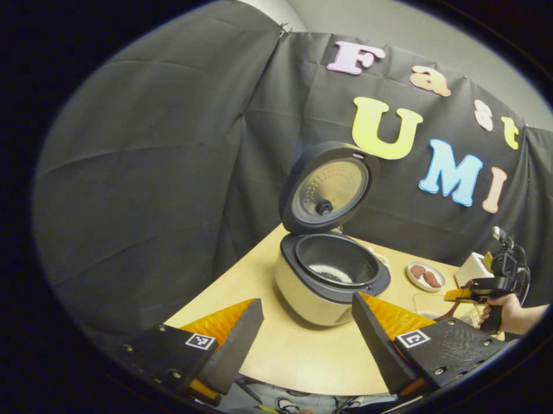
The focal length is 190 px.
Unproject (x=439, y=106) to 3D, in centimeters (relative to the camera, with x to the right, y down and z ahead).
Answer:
(82.2, -64.7, 53.7)

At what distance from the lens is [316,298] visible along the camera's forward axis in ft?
0.981

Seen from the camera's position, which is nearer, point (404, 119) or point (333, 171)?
point (333, 171)

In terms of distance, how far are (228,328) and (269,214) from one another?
3.092 feet

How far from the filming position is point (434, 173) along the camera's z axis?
660 mm

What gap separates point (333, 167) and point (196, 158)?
2.026 feet

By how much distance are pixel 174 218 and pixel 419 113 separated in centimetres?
131.9

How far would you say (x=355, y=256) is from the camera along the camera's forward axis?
0.477m

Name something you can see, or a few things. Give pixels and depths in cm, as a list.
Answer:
- rice cooker [334, 282]: 31.2 cm

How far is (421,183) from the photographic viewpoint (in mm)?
702

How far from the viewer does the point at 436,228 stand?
0.710 metres

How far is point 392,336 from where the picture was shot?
6.0 centimetres

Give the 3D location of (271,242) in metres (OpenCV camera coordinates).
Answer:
(-0.022, 0.162, 0.722)

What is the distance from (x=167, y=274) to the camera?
0.732 meters

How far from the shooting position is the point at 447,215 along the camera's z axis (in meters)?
0.669

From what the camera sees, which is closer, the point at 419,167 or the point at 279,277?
the point at 279,277

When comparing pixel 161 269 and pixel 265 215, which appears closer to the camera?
pixel 161 269

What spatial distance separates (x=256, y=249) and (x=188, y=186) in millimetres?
433
